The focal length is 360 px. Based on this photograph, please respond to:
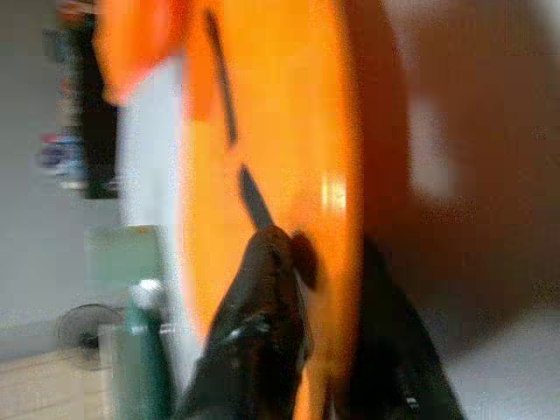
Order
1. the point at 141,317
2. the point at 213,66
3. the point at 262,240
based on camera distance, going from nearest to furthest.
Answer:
1. the point at 262,240
2. the point at 213,66
3. the point at 141,317

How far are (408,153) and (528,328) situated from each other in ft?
0.140

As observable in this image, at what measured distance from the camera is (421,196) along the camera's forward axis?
8.1 cm

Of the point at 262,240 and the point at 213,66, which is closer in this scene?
the point at 262,240

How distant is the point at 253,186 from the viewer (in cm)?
15.0

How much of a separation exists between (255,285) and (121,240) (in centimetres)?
40.3

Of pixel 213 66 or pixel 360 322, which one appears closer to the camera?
pixel 360 322

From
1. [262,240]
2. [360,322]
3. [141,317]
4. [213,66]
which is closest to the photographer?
[360,322]

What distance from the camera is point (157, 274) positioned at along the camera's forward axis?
0.422 meters

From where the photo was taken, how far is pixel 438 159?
0.078m

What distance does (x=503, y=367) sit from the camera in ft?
0.238

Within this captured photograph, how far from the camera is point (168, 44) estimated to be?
0.784 feet

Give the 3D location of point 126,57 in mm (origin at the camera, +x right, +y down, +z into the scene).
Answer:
(-104, -102, 245)

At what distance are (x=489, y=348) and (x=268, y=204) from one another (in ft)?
0.274

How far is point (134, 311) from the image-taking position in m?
0.446

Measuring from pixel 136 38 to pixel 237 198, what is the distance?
147 mm

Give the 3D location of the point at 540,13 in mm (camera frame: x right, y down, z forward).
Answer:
(48, -35, 65)

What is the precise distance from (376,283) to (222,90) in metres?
0.144

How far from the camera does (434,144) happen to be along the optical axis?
0.079 meters

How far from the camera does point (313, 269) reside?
3.19 inches

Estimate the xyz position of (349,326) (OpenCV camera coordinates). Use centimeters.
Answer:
(1.2, 2.1, 6.2)

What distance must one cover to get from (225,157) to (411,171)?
119 mm
